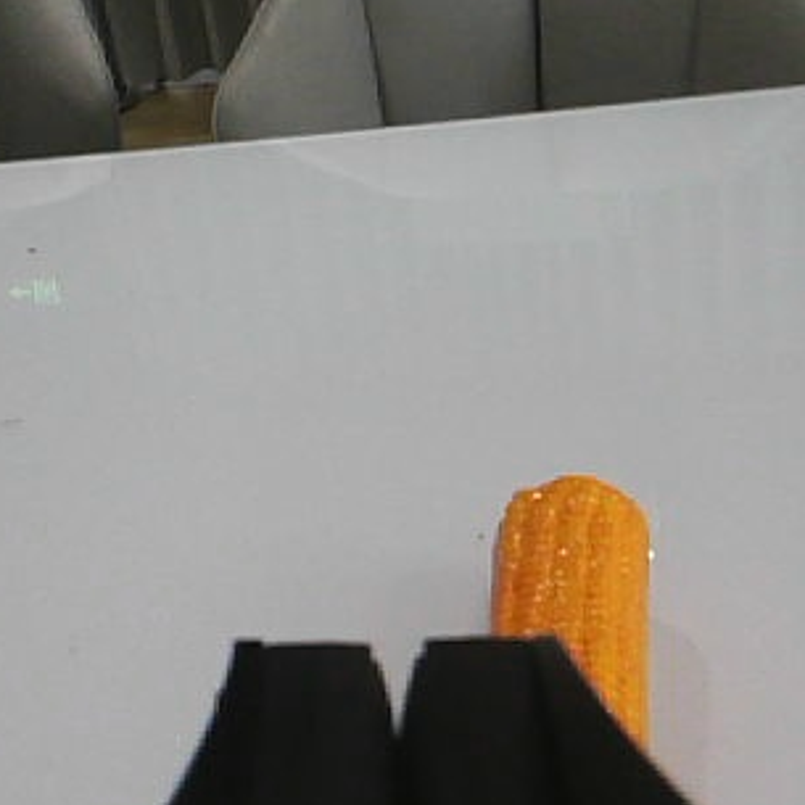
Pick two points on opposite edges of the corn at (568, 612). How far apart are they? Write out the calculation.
Real size ≈ 4.2 cm
Edge pixels: (492, 612), (647, 612)
Size in pixels = 647 − 492 = 155 px
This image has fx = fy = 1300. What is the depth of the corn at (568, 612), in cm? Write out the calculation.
Depth = focal length × real size ÷ size in pixels = 1300 × 4.2 ÷ 155 = 35.2 cm
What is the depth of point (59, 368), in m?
0.615
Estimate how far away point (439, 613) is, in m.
0.413
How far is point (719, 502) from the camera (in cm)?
44.8
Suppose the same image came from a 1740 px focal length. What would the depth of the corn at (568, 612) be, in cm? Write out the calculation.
Depth = focal length × real size ÷ size in pixels = 1740 × 4.2 ÷ 155 = 47.1 cm
